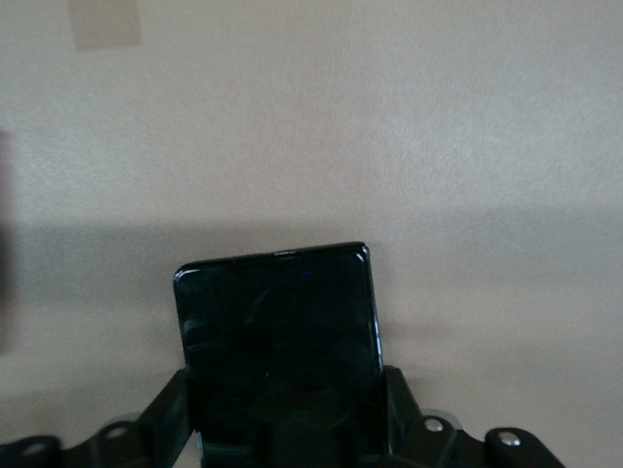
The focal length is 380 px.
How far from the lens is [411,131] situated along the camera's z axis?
0.14 metres

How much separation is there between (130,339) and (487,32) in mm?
174

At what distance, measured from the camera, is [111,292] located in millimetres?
139

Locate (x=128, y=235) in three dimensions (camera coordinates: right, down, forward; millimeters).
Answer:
(-68, -1, 138)

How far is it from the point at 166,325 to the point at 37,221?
5.9 cm

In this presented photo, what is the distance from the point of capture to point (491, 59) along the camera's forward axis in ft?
0.45

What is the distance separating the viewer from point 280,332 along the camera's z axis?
137mm

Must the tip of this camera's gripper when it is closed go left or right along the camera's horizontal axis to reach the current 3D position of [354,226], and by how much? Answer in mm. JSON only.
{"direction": "right", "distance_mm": 25}

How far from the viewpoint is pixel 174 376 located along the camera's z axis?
14.4cm

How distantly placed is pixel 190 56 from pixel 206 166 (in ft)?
0.13

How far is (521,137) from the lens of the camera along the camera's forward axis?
14.1 centimetres

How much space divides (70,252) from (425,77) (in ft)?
0.47

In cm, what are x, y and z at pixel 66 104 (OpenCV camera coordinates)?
(-8.8, -4.7, 13.2)

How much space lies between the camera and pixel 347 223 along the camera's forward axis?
0.14 metres

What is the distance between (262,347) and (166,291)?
41 millimetres

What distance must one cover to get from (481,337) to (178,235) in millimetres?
123

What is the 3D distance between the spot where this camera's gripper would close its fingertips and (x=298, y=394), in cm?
2.6

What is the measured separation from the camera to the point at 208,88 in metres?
0.13

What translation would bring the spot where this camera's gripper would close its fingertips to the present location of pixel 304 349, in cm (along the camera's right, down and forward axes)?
(0.7, -2.2, -2.6)

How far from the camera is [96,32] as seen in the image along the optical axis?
0.13 m

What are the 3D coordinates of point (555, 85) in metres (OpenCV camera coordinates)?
(0.090, -0.057, 0.140)
